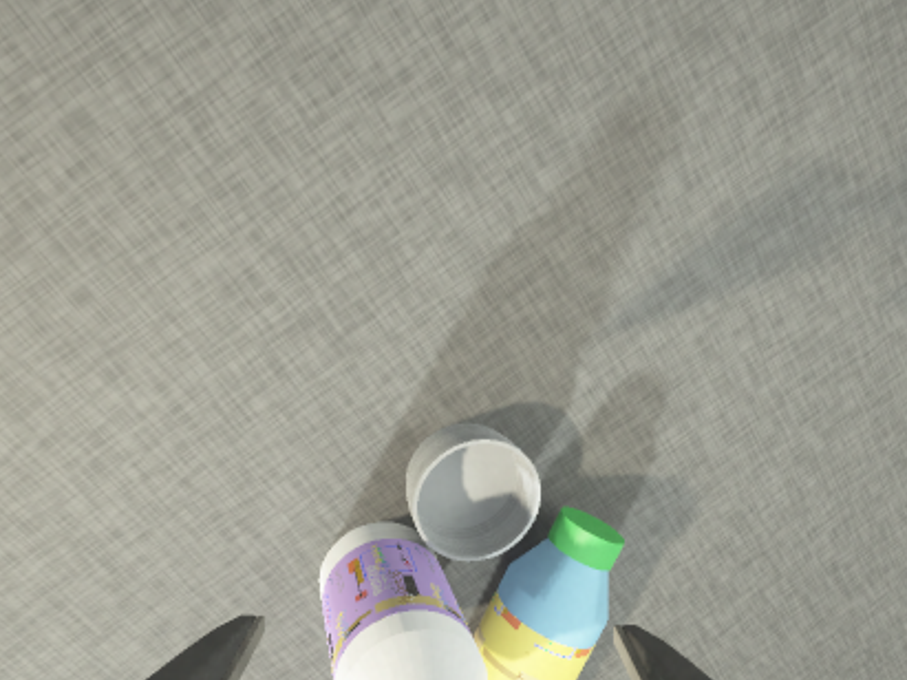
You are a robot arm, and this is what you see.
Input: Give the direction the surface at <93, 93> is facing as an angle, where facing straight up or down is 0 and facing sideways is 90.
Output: About 0 deg
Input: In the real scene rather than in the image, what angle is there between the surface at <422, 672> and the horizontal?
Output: About 59 deg
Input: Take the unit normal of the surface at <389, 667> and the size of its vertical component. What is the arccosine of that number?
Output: About 59 deg
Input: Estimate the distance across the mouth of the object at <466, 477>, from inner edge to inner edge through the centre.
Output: About 0.051 m
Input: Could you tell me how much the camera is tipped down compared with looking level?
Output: About 70 deg
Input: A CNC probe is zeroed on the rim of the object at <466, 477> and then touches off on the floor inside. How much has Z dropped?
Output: About 0.023 m
